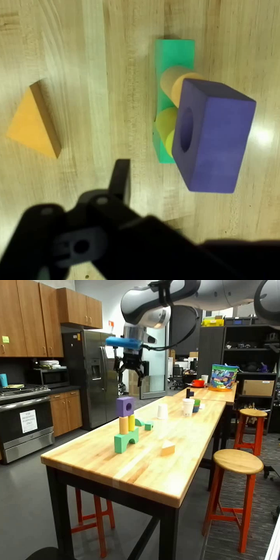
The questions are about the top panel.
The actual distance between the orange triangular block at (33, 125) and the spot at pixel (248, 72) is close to 12 inches.
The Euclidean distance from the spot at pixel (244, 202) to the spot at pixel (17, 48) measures 17 inches.
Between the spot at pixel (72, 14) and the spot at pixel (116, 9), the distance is 2 inches.
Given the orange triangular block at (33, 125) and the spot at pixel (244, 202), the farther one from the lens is the spot at pixel (244, 202).
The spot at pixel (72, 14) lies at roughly 16 inches from the camera.
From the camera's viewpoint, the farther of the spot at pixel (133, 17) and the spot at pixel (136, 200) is the spot at pixel (136, 200).
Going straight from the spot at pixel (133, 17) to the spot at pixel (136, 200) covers 11 inches.
